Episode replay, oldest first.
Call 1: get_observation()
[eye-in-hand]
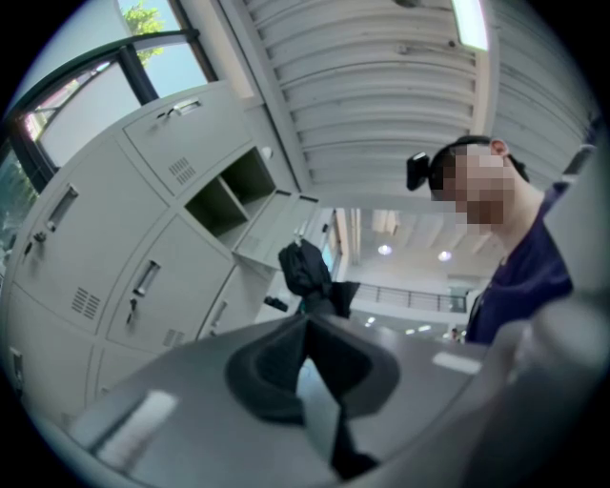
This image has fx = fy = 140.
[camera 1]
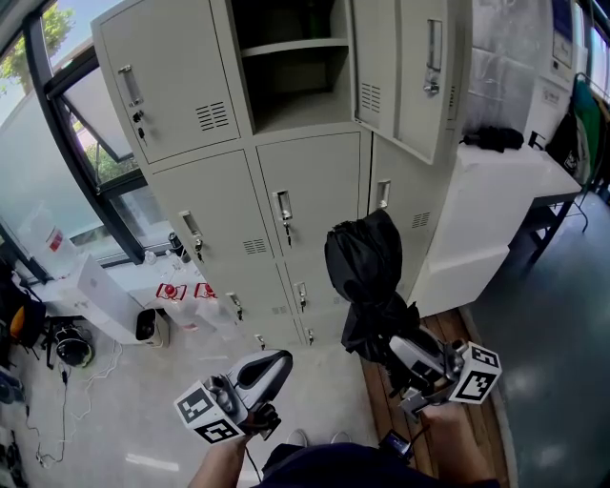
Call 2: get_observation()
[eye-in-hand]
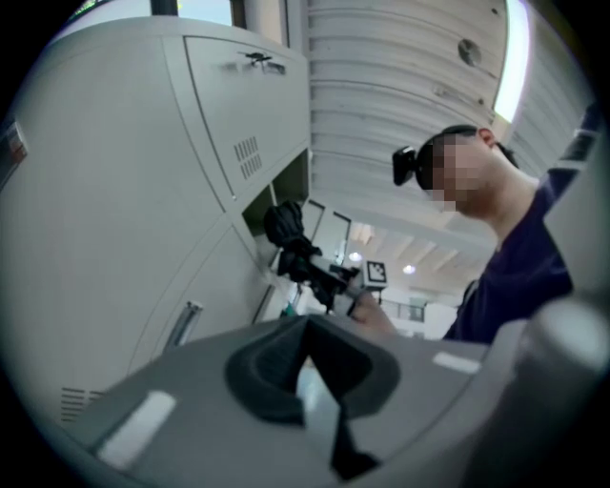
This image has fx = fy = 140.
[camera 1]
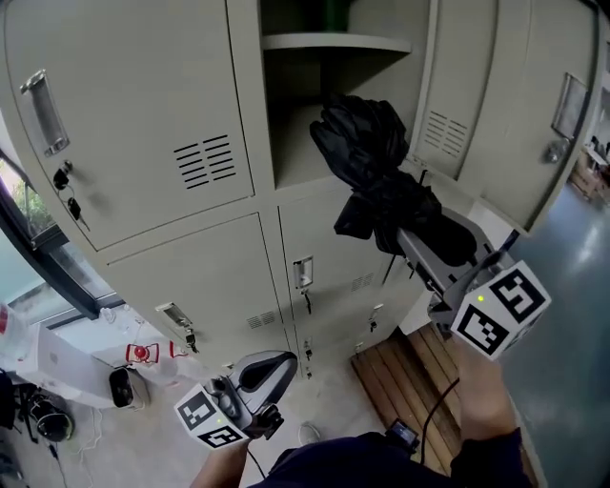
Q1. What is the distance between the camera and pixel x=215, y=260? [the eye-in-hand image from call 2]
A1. 0.224 metres

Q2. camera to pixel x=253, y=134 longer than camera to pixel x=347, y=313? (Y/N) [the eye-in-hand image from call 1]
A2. Y

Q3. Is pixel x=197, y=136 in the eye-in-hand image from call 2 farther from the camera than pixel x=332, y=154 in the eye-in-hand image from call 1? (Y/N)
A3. N

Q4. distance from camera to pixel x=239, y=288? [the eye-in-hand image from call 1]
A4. 0.570 metres

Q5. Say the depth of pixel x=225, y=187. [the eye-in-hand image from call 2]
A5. 0.207 metres

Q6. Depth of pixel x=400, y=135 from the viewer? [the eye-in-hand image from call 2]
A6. 1.051 metres

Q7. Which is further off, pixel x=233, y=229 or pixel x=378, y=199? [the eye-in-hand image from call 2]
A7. Pixel x=378, y=199

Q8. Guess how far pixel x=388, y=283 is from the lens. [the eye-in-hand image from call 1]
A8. 5.189 metres

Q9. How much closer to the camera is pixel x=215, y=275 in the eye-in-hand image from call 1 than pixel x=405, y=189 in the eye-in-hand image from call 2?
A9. 0.995 metres

